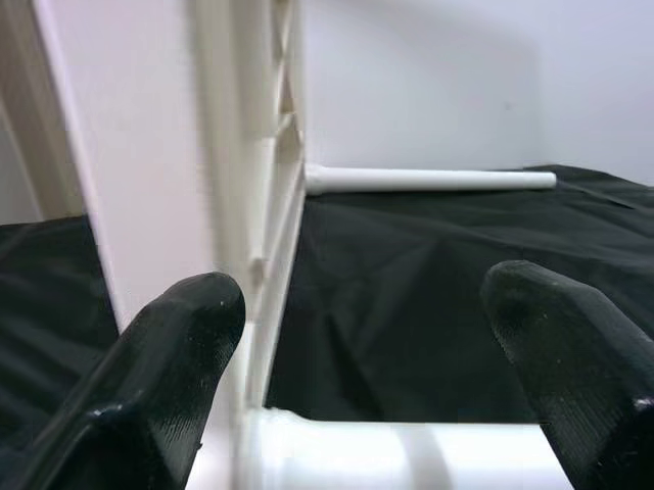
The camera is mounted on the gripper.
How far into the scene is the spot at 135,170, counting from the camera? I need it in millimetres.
109
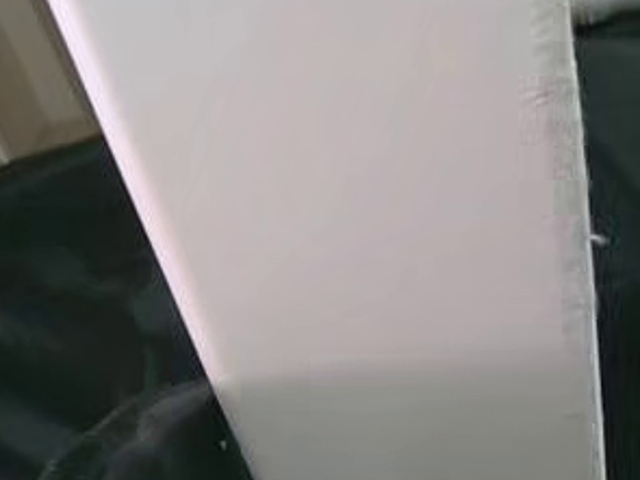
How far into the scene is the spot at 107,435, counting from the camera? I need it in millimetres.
78
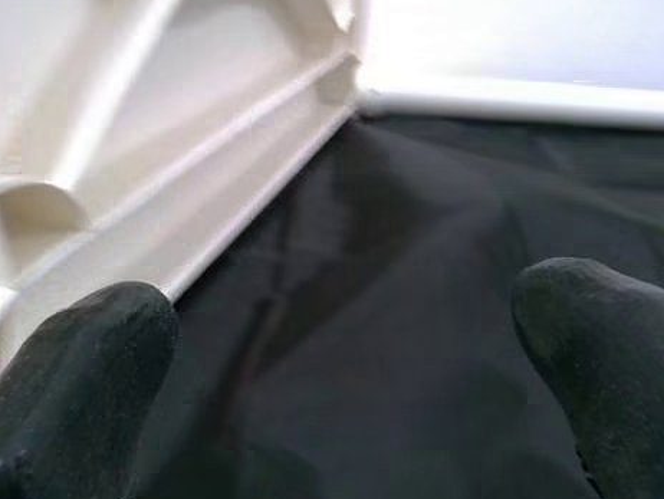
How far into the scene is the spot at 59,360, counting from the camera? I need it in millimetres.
69
